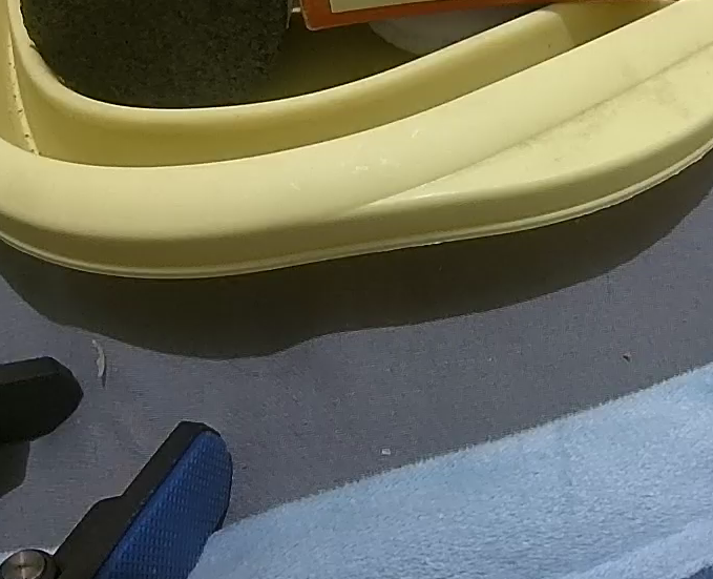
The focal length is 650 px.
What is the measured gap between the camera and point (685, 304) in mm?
142

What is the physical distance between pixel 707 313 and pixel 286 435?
0.102 m

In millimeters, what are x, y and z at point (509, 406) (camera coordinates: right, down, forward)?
(32, 25, 134)

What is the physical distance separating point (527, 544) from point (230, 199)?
83 mm

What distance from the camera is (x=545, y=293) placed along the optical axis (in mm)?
147

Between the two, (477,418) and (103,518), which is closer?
(103,518)

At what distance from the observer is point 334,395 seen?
139 mm

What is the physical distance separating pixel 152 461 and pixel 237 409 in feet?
0.104

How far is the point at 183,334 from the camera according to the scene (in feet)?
0.493

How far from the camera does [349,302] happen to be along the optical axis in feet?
0.497

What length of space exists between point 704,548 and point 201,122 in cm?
14.0

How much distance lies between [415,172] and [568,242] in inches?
2.31

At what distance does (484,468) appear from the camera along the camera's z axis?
125mm

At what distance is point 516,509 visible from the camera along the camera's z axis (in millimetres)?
118

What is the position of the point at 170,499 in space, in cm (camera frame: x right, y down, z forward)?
(-3.3, 3.6, 10.4)

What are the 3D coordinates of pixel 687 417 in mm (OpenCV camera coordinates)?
(68, 29, 123)

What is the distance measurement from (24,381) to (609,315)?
13.2 cm

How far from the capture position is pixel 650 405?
127 mm

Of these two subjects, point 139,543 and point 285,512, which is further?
point 285,512

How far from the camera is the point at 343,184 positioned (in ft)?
0.371
